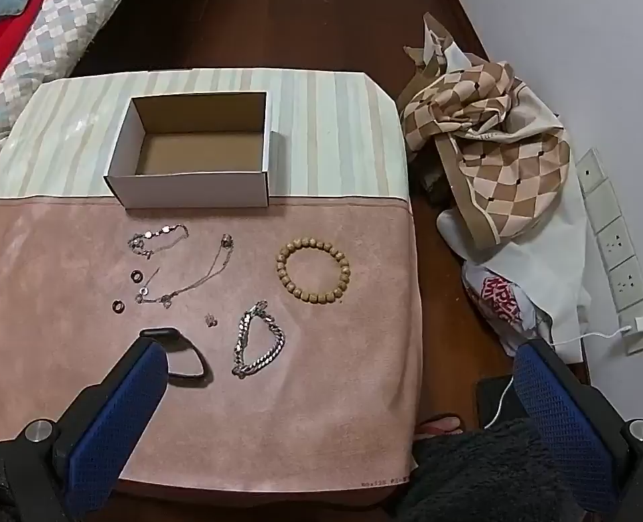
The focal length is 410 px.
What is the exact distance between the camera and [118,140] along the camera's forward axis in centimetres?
41.3

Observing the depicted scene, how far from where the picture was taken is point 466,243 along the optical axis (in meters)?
0.867

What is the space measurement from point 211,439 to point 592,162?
0.870 meters

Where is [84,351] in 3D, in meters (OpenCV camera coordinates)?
(-0.255, 0.102, 0.384)

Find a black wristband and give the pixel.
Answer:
(190, 361)

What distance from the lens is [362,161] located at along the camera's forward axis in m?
0.503

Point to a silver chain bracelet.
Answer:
(258, 341)

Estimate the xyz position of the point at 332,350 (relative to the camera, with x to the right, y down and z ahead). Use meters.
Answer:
(0.011, 0.090, 0.410)

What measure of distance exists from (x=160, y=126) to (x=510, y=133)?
29.14 inches

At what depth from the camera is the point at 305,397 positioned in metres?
0.389

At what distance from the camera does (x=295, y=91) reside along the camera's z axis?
54.5 centimetres

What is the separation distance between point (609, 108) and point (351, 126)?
58.6 centimetres

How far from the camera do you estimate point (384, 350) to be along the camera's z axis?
1.356 feet

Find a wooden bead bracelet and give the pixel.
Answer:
[312,269]

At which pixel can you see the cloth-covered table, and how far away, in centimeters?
(29, 304), 39.6 centimeters

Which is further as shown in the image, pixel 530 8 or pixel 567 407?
pixel 530 8

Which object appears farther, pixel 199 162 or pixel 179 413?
pixel 199 162

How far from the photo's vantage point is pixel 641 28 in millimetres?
508

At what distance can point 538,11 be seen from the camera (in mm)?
836

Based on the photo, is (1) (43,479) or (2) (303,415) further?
(2) (303,415)

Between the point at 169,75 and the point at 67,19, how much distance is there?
333 mm

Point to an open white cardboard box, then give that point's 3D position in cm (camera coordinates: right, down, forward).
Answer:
[193,189], at (-13.8, -7.6, 42.6)
